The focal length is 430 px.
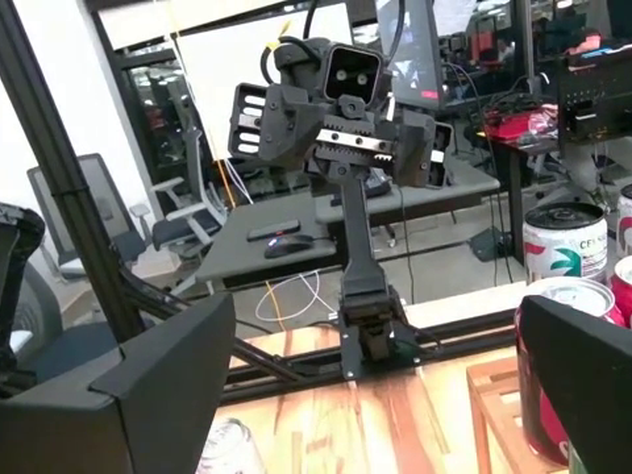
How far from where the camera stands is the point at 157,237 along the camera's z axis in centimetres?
317.9

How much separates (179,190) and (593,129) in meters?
2.878

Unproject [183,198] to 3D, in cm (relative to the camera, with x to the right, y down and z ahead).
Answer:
(-103.3, -30.6, 343.3)

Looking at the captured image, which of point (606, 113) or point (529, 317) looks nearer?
point (529, 317)

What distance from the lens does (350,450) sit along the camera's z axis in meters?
0.558

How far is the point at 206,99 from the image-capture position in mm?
3195

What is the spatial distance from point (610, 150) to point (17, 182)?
3898 millimetres

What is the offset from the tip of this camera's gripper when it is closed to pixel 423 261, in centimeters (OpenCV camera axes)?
(71.2, 14.7, 273.4)

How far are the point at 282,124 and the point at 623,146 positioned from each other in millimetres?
3241

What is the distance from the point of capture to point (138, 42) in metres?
3.282

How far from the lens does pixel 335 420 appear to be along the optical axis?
615 mm

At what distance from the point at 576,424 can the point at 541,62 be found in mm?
3796

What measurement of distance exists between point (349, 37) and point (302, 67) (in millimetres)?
2801

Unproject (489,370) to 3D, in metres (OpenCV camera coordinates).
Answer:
(0.166, 0.128, 0.395)

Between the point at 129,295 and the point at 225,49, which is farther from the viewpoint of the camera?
the point at 225,49

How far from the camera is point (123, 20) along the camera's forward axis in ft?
10.603

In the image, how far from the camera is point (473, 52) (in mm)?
3233

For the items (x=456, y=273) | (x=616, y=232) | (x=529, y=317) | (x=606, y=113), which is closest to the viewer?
(x=529, y=317)

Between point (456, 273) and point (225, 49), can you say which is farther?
point (225, 49)

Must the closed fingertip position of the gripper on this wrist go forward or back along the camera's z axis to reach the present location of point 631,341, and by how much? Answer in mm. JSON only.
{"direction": "back", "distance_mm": 35}

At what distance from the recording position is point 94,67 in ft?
10.520

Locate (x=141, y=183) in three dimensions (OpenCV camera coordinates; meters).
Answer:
(-1.364, -0.420, 3.449)

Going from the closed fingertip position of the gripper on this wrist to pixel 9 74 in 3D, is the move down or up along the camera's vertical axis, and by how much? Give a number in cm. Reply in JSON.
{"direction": "up", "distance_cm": 21.0}

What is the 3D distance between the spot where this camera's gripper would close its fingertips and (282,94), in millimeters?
258

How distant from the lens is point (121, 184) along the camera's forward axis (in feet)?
10.739

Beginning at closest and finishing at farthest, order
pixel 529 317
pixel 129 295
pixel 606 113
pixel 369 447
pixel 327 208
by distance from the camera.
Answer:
pixel 529 317
pixel 369 447
pixel 129 295
pixel 327 208
pixel 606 113

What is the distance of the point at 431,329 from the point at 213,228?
238.1cm
